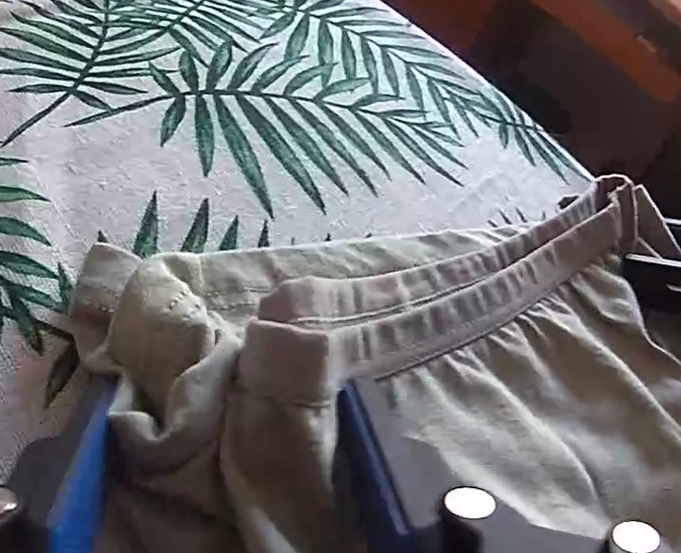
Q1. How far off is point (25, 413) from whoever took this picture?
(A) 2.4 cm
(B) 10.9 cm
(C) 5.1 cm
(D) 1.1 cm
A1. B

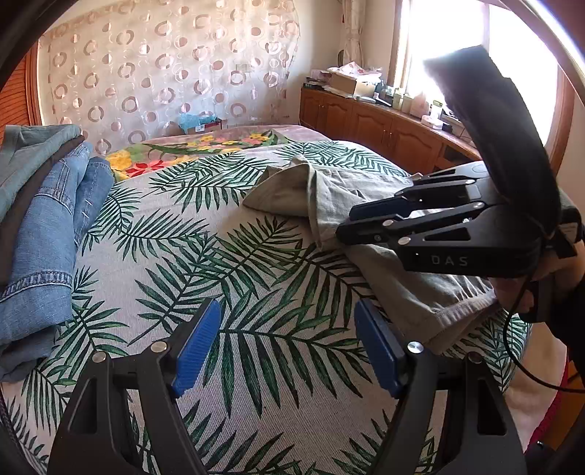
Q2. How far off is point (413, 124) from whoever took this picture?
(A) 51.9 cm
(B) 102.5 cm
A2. B

